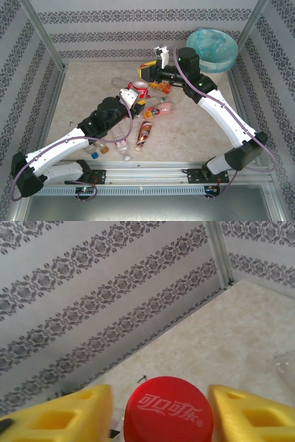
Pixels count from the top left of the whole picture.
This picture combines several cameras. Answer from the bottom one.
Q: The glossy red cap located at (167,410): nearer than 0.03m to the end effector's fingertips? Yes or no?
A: Yes.
